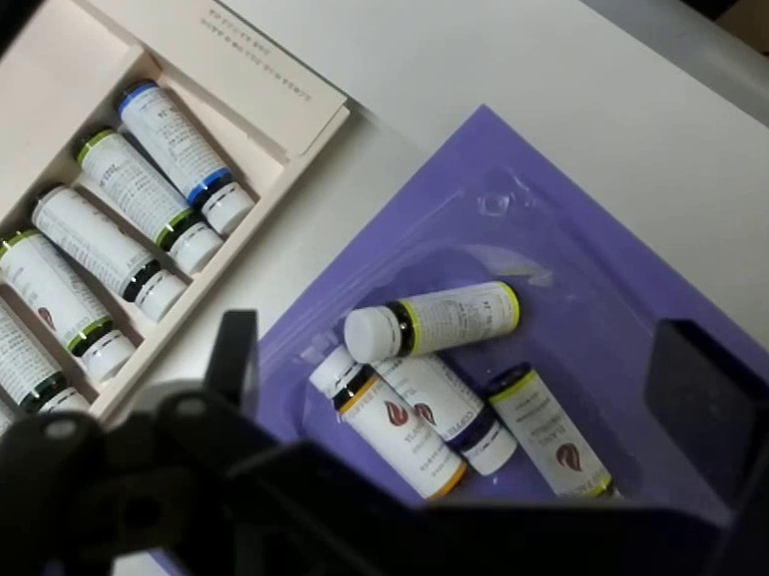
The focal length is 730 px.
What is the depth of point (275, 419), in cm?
33.7
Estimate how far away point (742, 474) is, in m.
0.127
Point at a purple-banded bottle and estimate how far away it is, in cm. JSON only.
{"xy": [446, 410], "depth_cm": 31.1}
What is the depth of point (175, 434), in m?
0.109
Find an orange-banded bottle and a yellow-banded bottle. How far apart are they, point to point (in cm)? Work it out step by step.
Orange-banded bottle: at (402, 432), depth ≈ 31.0 cm
Yellow-banded bottle: at (461, 320), depth ≈ 30.3 cm
Gap in the image plane ≈ 5.4 cm
Depth gap = 31.0 − 30.3 = 0.7 cm
Straight-line distance = √(gap in the image plane² + depth gap²) = √(5.4² + 0.7²) = 5.4 cm
